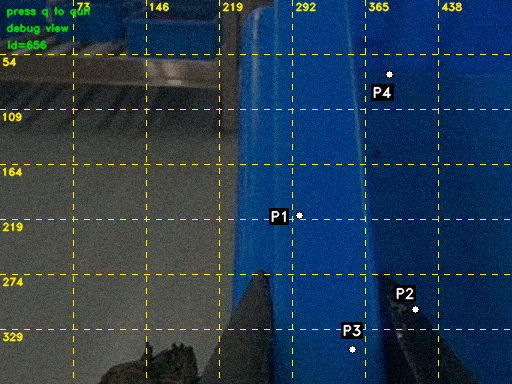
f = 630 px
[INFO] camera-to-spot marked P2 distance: 3.3 inches
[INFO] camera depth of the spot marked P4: 12.1 inches
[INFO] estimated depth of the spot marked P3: 3.4 inches
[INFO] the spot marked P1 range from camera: 3.9 inches
